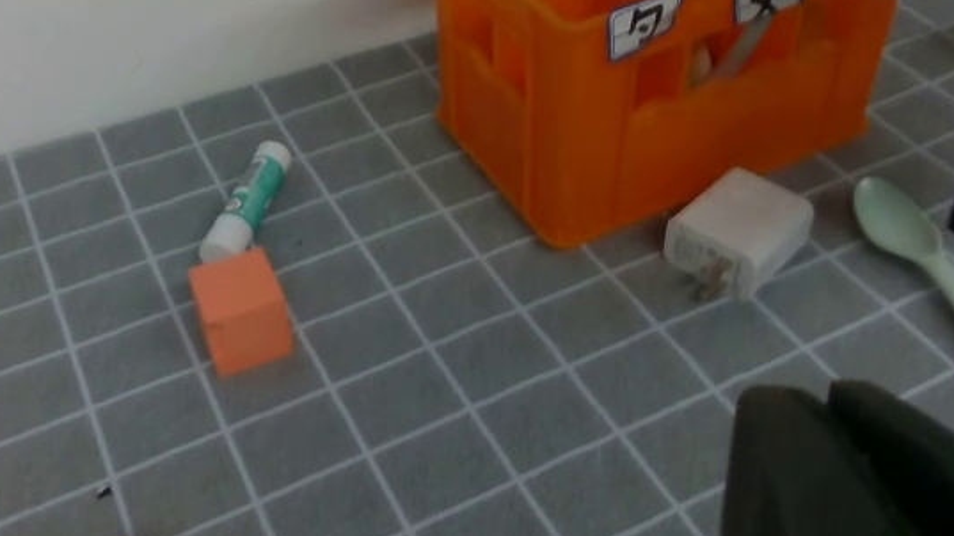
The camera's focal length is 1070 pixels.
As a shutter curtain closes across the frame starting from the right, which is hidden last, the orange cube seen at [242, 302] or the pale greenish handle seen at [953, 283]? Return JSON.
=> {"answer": "the orange cube"}
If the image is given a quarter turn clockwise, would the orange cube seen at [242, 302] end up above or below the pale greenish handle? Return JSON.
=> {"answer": "above"}
